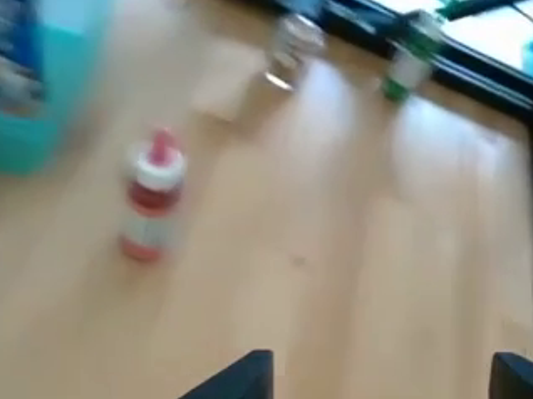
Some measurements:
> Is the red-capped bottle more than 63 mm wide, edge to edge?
No
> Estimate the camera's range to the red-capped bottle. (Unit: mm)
321
